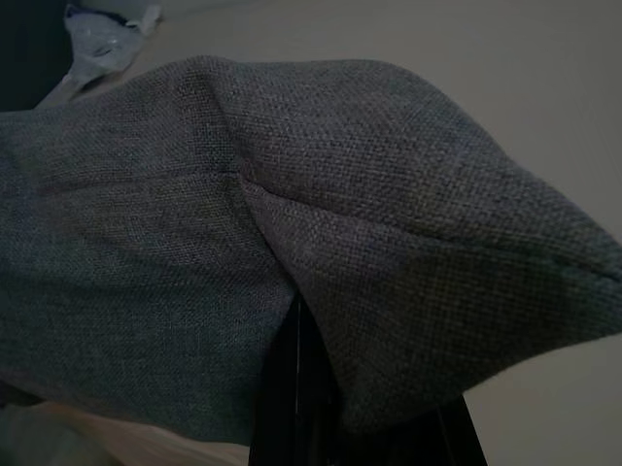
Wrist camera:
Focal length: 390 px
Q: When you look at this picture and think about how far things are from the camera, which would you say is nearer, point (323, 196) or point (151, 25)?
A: I'd say point (323, 196).
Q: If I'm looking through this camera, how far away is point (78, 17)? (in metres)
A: 0.927 m.
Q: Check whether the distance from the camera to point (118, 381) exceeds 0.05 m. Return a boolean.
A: true
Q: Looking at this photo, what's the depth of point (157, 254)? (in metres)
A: About 0.096 m.
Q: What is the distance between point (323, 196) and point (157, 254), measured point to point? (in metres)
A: approx 0.050 m
